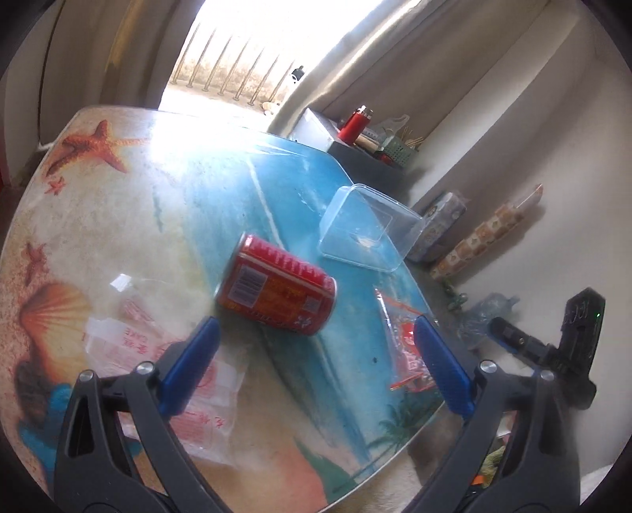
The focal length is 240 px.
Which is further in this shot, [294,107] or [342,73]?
[294,107]

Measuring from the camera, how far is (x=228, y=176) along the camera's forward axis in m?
0.328

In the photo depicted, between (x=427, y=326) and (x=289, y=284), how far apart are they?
0.117 m

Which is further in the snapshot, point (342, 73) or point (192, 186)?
point (342, 73)

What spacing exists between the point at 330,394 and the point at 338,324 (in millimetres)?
85

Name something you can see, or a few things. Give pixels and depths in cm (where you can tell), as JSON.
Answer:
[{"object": "beach-print table", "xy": [166, 205], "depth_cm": 23.5}, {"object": "red drink can", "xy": [276, 290], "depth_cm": 18.9}, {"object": "crinkled red-and-clear snack bag", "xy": [403, 343]}, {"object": "clear plastic box", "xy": [367, 229]}]

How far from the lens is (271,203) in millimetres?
341

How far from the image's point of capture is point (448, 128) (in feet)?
3.994

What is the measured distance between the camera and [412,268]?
60.84 inches

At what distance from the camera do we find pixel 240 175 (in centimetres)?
34.4

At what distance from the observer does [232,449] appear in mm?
133

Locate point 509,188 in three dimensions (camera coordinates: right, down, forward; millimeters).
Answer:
(1442, -473, 1365)

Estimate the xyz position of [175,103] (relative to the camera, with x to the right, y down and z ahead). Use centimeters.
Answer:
(-108.2, -111.7, 136.2)

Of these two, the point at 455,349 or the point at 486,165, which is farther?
the point at 486,165

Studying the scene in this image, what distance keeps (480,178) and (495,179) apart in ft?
0.815

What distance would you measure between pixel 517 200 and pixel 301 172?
1.649 metres

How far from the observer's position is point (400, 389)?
25.7cm

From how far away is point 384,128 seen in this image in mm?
1208
